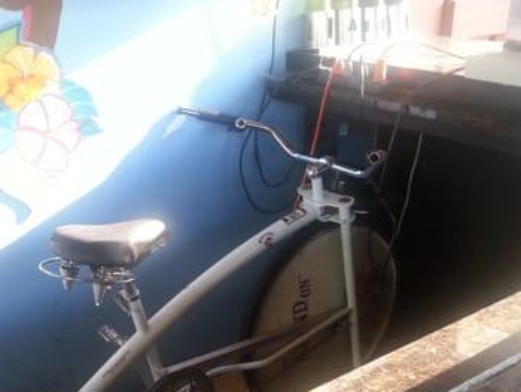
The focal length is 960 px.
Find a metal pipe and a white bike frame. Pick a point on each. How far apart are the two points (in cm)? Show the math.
Metal pipe: at (350, 282), depth ≈ 249.9 cm
White bike frame: at (148, 352), depth ≈ 225.4 cm
Gap across the image ≈ 53.7 cm
Depth gap = 249.9 − 225.4 = 24.5 cm
Total distance = √(gap across the image² + depth gap²) = √(53.7² + 24.5²) = 59.0 cm
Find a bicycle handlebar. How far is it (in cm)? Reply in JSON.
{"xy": [286, 145], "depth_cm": 223.9}
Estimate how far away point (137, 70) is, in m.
2.309
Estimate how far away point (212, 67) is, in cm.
242.6
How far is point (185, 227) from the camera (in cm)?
255.5
